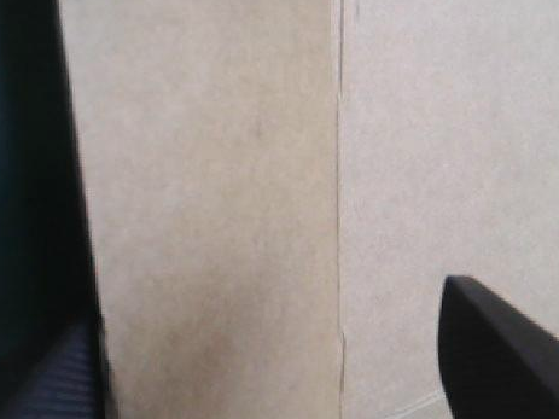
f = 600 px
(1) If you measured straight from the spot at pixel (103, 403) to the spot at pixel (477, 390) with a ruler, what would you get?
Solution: 65 mm
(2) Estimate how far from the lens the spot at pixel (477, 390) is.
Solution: 103 mm
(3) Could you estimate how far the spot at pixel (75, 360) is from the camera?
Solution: 97 mm
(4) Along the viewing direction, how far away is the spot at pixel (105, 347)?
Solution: 109 mm
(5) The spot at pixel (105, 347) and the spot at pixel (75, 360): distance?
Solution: 12 mm
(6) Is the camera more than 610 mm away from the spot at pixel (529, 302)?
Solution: no
